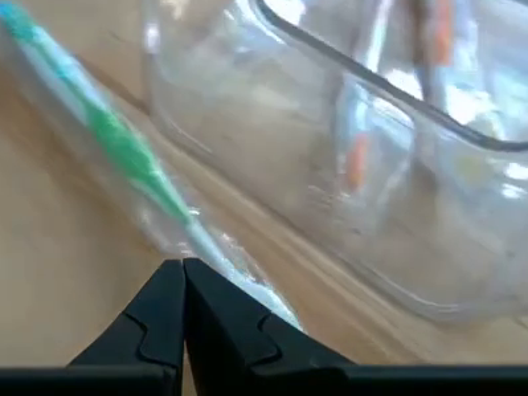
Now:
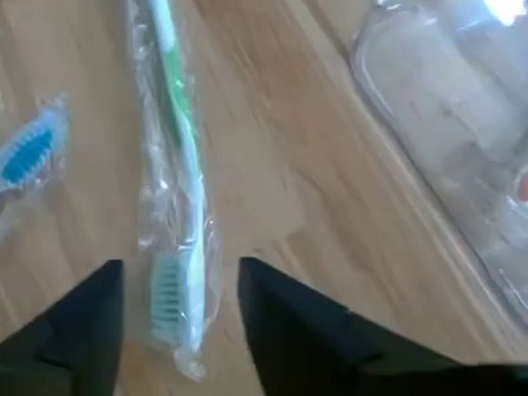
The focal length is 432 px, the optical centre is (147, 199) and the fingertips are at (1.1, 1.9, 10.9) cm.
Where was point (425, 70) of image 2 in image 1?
[222, 101]
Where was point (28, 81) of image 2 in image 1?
out of view
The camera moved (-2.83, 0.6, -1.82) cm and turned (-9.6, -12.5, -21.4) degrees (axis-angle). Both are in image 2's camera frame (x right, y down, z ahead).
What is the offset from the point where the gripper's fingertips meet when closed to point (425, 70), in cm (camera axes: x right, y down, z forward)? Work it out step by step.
Same point in image 1: (222, 101)
Lens distortion: small
Corrected for the turn = (222, 101) rotated by (9.6, 12.5, 21.4) degrees = (379, 70)
Shift in x = 379 − 425 = -46 px
Pixels from centre = 379 − 147 = 232 px
Depth = (focal length × move right − pixels from centre × move ahead) / shift = (432 × (-2.83) − 232 × (-1.82)) / (-46) = (-1222.56 − (-422.24)) / (-46) = -800.32 / (-46) = 17.4 cm
Right of the camera ≈ 11.4 cm
Down from the camera ≈ -5.2 cm
Offset = (right, down, depth) − fingertips = (11.4, -5.2, 17.4) − (1.1, 1.9, 10.9) = (10.3, -7.1, 6.5) cm
Between the fingers? no
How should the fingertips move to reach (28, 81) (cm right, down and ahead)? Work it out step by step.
Same point in image 1: out of view, so can't triangulate
Depth by eye ≈ 16.6 cm
Right of the camera = (x − centre x) × depth / focal length = (28 − 147) × 16.6 / 432 = -4.6 cm
Down from the camera = (y − centre y) × depth / focal length = (81 − 199) × 16.6 / 432 = -4.5 cm
Offset = (right, down, depth) − fingertips = (-4.6, -4.5, 16.6) − (1.1, 1.9, 10.9) = (-5.7, -6.4, 5.7) cm
Between the fingers? no
